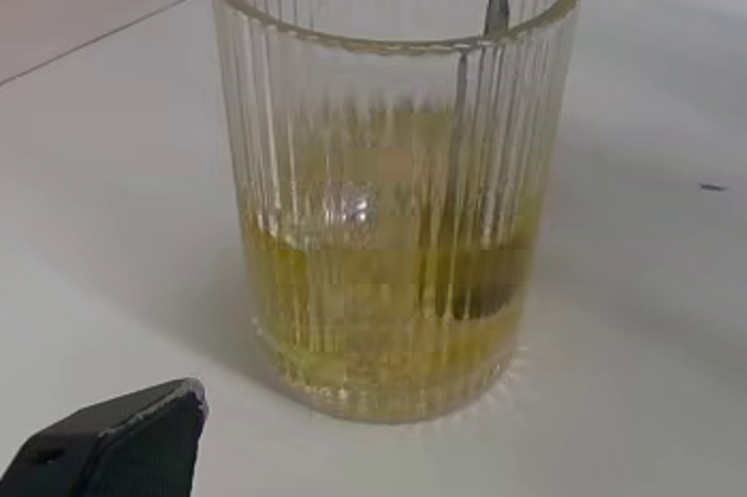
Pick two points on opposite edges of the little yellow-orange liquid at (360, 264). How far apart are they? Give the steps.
True size ≈ 6.1 cm
Opposite edges: (248, 264), (530, 264)
Size in pixels = 530 − 248 = 282 px
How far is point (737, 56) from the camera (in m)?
0.324
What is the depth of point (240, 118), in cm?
15.6
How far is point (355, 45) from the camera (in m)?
0.133
